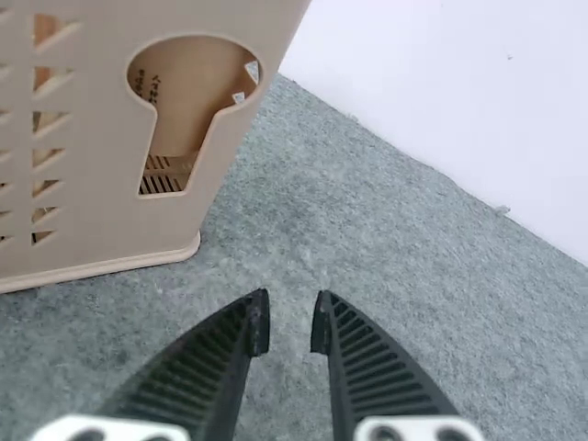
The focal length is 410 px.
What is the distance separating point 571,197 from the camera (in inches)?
16.93

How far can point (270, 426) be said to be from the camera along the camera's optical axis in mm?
190

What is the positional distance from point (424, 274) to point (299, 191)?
4.29 inches

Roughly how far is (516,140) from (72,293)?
1.311 ft

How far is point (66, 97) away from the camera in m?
0.121

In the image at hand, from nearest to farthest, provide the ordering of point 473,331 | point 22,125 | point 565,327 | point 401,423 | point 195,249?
point 401,423
point 22,125
point 195,249
point 473,331
point 565,327

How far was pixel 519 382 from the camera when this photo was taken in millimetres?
276

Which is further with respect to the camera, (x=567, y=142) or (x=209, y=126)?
(x=567, y=142)

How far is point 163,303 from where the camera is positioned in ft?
0.670

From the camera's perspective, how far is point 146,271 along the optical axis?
0.211 metres

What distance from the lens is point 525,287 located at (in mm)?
351

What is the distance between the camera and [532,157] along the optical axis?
0.414m

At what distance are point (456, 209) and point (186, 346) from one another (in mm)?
333

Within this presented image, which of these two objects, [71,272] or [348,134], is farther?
[348,134]

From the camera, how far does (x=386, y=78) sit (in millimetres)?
406

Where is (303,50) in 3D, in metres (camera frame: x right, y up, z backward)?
(0.002, 0.170, -0.412)

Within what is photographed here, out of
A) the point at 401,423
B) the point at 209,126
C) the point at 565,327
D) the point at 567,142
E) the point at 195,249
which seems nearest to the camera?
the point at 401,423

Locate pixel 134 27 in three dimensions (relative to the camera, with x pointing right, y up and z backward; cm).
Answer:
(-4.5, 5.3, -11.3)

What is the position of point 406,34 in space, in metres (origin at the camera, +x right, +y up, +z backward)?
(0.096, 0.172, -0.381)

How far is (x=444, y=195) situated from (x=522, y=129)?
102 millimetres

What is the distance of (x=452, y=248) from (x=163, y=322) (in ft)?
0.778

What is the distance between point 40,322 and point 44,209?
54mm

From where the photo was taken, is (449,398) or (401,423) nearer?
(401,423)
